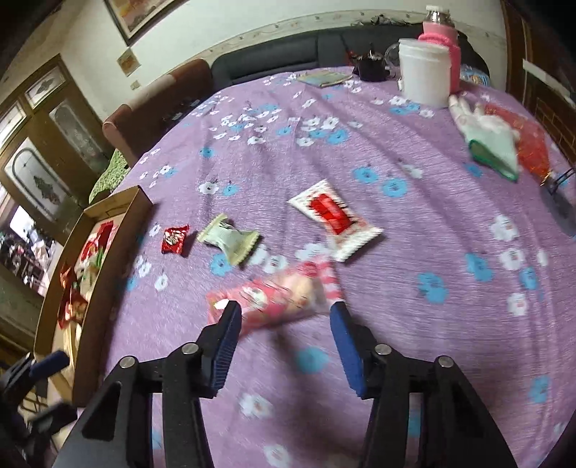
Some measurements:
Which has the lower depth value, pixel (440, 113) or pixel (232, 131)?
Pixel (440, 113)
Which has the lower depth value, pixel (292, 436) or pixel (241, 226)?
Pixel (292, 436)
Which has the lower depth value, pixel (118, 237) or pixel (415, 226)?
Pixel (415, 226)
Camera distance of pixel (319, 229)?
17.3 cm
